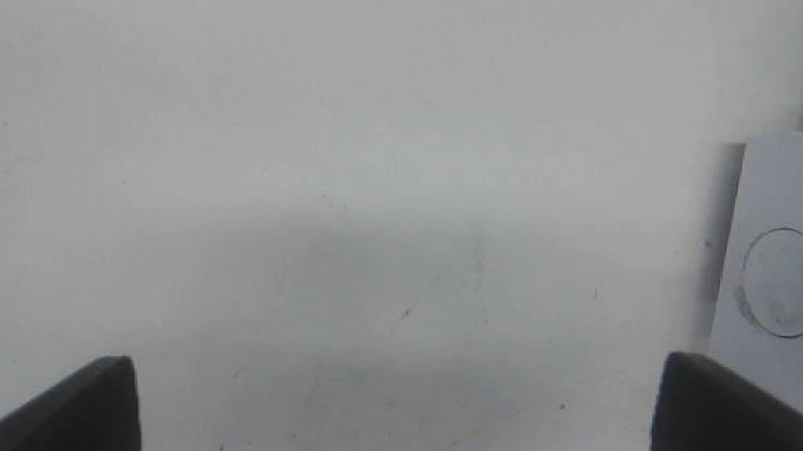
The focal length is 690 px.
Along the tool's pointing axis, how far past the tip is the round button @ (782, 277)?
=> 10.1 cm in the pointing direction.
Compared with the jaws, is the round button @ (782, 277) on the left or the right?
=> Should be right.
